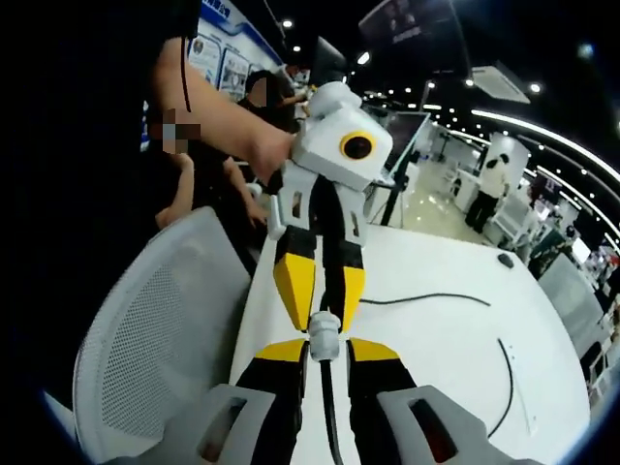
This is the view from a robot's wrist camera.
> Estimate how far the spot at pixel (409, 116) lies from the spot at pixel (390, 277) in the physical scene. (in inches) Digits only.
19.9
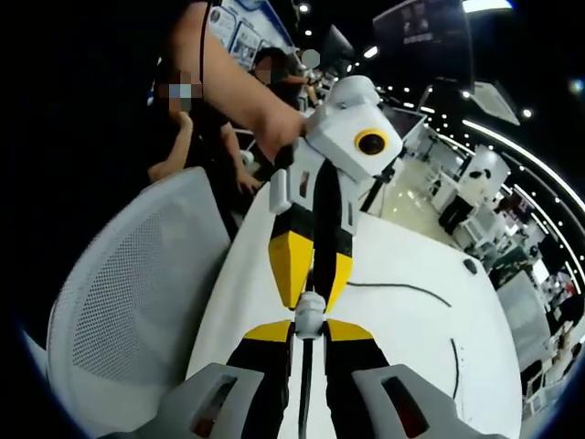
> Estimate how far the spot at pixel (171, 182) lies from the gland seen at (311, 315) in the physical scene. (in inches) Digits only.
9.8
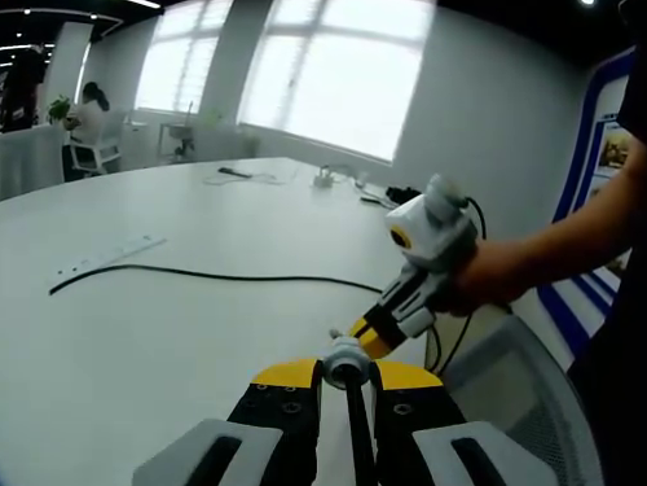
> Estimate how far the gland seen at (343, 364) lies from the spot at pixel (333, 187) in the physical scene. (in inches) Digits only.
56.9
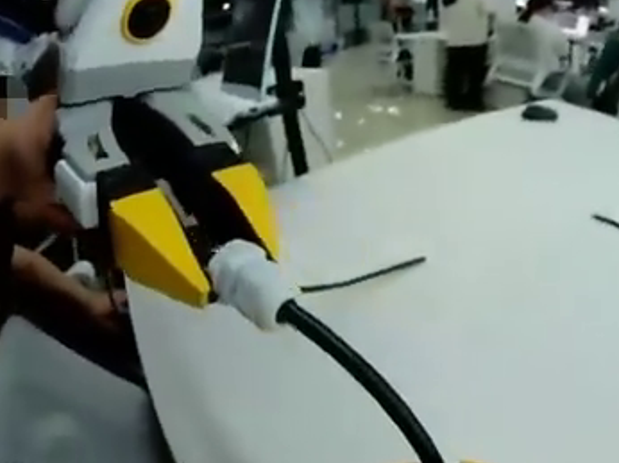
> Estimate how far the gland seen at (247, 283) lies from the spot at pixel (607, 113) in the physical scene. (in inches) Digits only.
109.7
